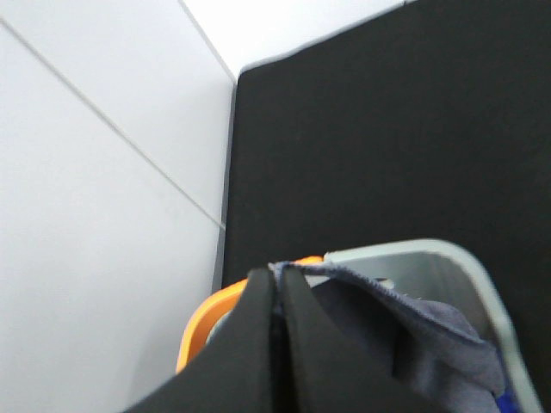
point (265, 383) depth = 67 millimeters
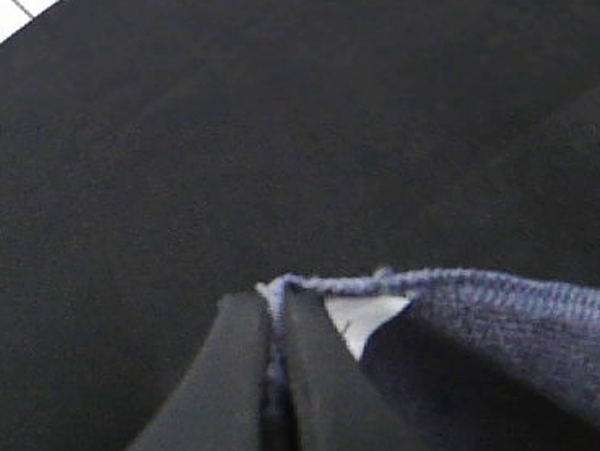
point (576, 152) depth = 559 millimeters
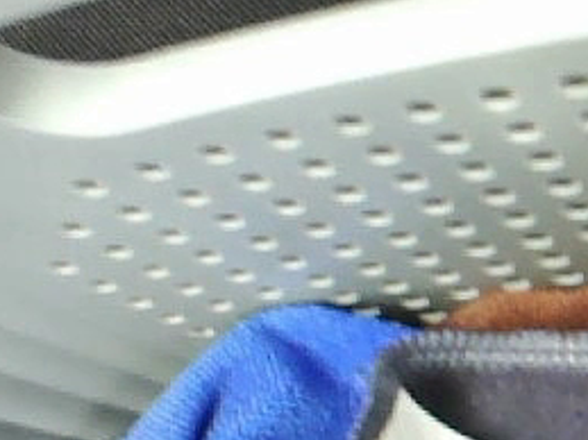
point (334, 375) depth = 199 millimeters
